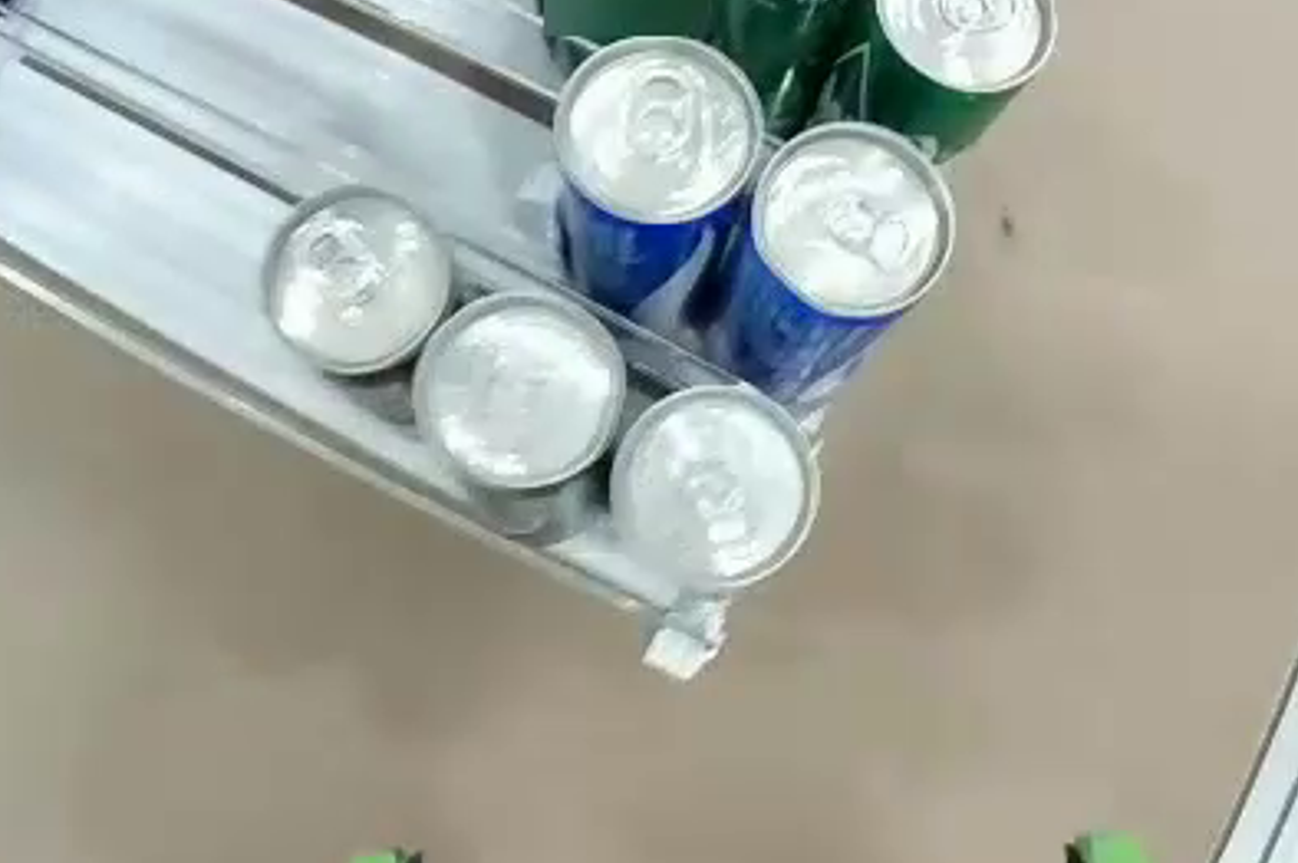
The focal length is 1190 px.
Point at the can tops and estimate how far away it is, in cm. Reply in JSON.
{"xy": [716, 482], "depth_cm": 30.0}
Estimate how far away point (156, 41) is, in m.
0.405
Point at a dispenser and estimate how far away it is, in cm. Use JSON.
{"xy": [189, 64], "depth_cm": 40.6}
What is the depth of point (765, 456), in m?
0.303
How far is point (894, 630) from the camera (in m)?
0.432
